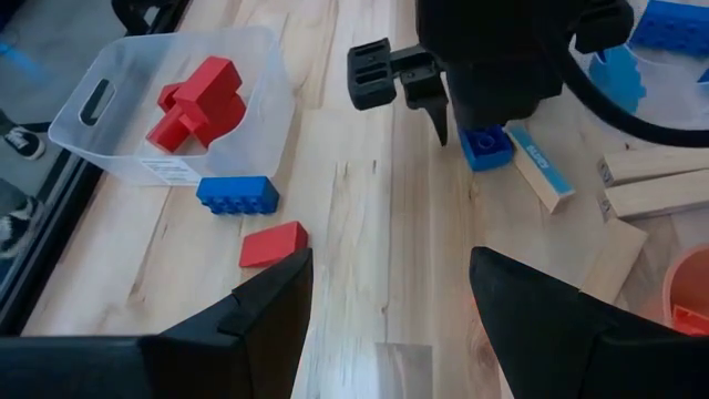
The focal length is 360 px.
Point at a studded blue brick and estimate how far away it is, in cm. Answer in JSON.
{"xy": [672, 27], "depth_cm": 31.9}
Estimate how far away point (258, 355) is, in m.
0.064
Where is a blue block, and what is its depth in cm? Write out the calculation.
Pixel: (235, 195)
Edges: (197, 195), (278, 195)
Apparent span = 278 - 197 = 81 px
Real span ≈ 7.0 cm
Depth = focal length · real span / apparent span = 360 · 7.0 / 81 = 31.1 cm
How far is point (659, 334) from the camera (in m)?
0.058
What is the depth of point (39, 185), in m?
1.673
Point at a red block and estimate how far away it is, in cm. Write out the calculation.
Pixel: (274, 243)
Edges: (240, 256), (307, 235)
Apparent span = √((307 - 240)² + (256 - 235)²) = 70 px
Real span ≈ 6.2 cm
Depth = focal length · real span / apparent span = 360 · 6.2 / 70 = 31.9 cm
